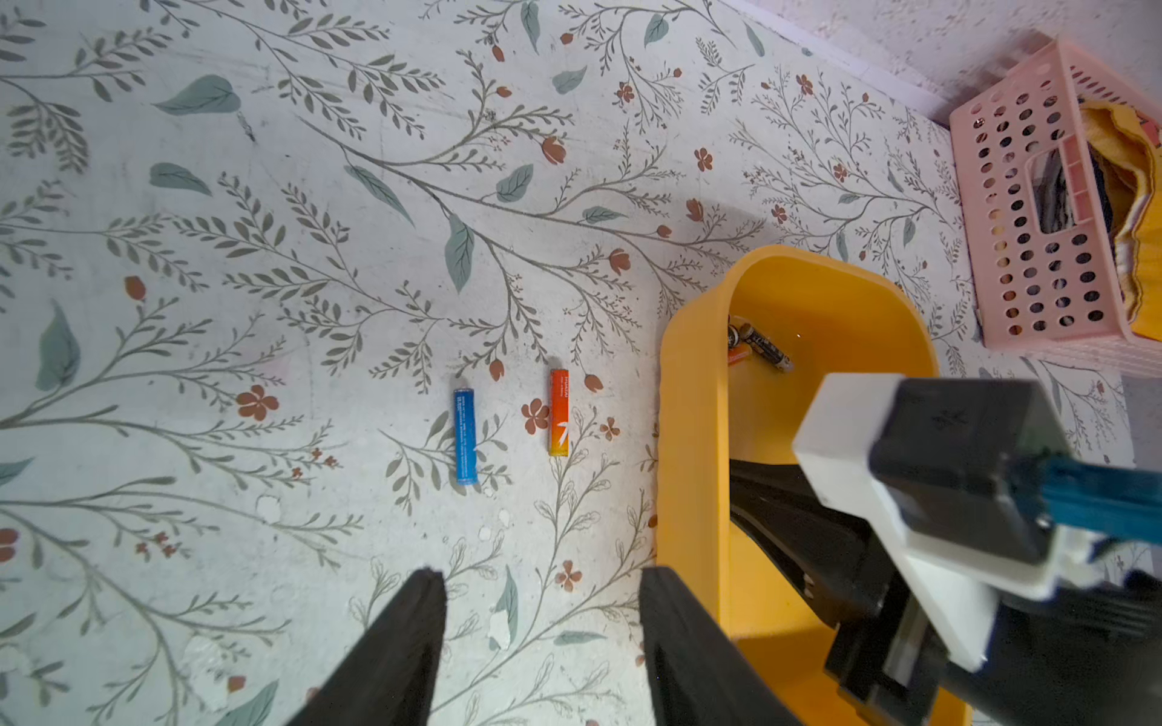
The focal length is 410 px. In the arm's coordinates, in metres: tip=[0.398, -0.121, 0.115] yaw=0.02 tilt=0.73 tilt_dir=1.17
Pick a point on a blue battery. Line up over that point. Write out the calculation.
Blue battery: pixel (466, 402)
Spot straight below the gripper: (477, 511)
Error right in the image ≈ -0.008 m
Error up in the image ≈ 0.049 m
Image right, in the arm's axes = (cos(yaw), sin(yaw)) = (cos(0.02), sin(0.02)) = (1.000, 0.020)
Image up, in the arm's axes = (-sin(yaw), cos(yaw)) = (-0.020, 1.000)
Move = error right * image right + error up * image up = -0.008 * (1.000, 0.020) + 0.049 * (-0.020, 1.000) = (-0.009, 0.049) m
Target = tip + move = (0.398, -0.121) + (-0.009, 0.049) = (0.389, -0.072) m
Length of the move = sqrt((-0.009)^2 + 0.049^2) = 0.050 m
Lined up before moving (within 0.02 m)? 0.050 >= 0.02, so no
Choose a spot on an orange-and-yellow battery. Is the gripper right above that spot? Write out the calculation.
Orange-and-yellow battery: pixel (558, 386)
Spot straight below the gripper: (477, 511)
Error right in the image ≈ 0.039 m
Error up in the image ≈ 0.058 m
Image right, in the arm's axes = (cos(yaw), sin(yaw)) = (cos(0.02), sin(0.02)) = (1.000, 0.020)
Image up, in the arm's axes = (-sin(yaw), cos(yaw)) = (-0.020, 1.000)
Move = error right * image right + error up * image up = 0.039 * (1.000, 0.020) + 0.058 * (-0.020, 1.000) = (0.038, 0.059) m
Target = tip + move = (0.398, -0.121) + (0.038, 0.059) = (0.436, -0.062) m
Length of the move = sqrt(0.038^2 + 0.059^2) = 0.070 m
Lined up (within 0.02 m)? 0.070 >= 0.02, so no
